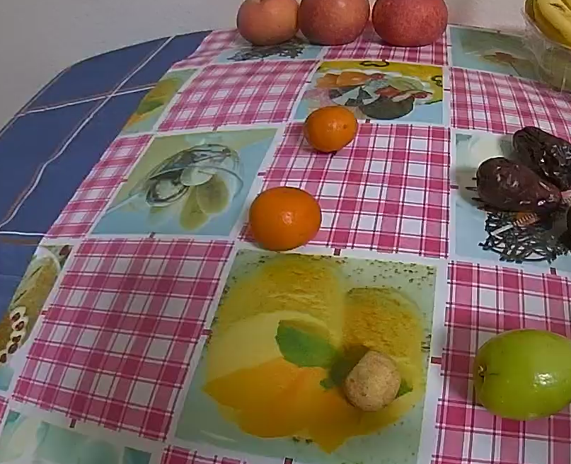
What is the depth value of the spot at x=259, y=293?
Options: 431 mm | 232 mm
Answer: 232 mm
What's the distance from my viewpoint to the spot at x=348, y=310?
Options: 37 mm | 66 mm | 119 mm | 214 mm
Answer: 214 mm
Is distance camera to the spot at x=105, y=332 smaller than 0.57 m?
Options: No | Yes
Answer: Yes
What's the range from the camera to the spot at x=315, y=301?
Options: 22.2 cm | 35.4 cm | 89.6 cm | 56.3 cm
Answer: 22.2 cm
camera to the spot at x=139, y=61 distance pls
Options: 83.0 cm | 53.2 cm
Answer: 53.2 cm
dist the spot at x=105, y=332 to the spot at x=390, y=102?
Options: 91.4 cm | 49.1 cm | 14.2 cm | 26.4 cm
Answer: 26.4 cm
